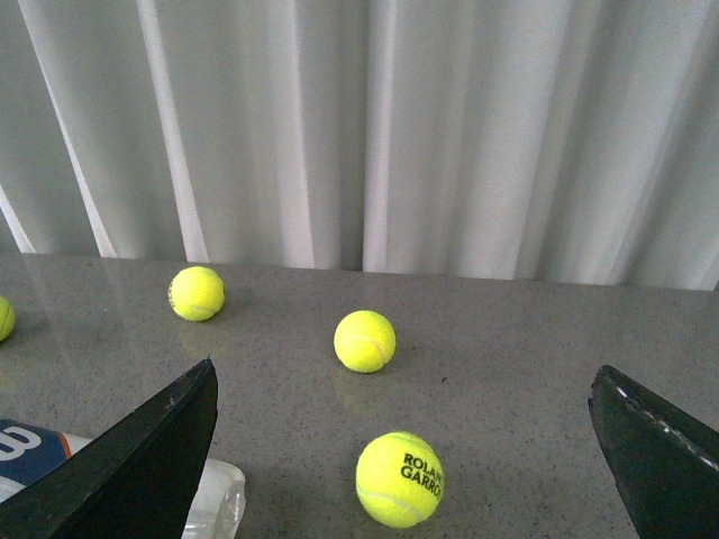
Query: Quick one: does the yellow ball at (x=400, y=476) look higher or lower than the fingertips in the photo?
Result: The yellow ball at (x=400, y=476) is lower in the photo.
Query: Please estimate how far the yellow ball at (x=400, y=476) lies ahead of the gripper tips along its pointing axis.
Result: 5.1 inches more.
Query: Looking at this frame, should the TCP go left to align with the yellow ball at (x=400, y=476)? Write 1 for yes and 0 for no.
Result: 0
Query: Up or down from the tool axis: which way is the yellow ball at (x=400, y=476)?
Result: Go down.
